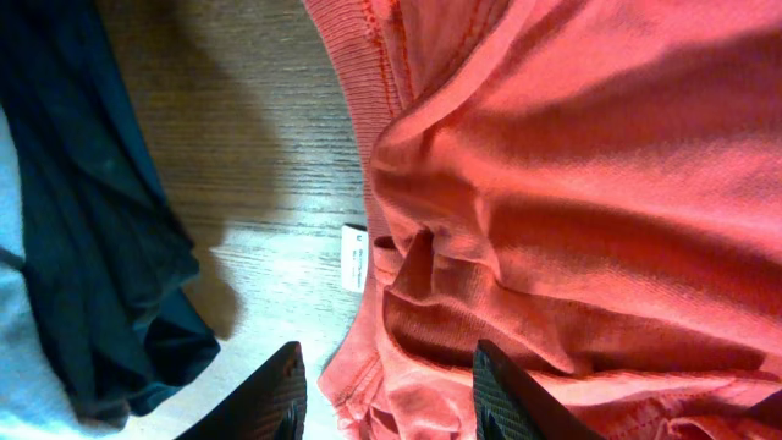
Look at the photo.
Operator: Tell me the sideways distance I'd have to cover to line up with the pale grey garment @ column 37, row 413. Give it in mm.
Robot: left by 112 mm
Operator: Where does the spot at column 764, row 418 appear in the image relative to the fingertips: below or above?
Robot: below
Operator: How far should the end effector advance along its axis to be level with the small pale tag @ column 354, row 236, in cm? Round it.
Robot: 7 cm
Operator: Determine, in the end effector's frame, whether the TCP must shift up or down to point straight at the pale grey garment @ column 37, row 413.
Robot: down
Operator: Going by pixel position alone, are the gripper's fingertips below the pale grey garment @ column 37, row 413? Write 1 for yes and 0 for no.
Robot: 0
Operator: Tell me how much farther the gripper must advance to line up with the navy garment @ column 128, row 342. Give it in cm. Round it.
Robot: 4 cm
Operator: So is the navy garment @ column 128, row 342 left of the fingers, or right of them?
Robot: left
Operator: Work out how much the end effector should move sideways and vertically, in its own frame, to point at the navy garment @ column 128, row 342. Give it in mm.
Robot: left by 97 mm, then down by 33 mm
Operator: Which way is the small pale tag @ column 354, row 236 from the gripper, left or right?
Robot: left
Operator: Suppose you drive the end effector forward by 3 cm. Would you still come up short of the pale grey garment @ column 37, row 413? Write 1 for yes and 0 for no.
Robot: 0
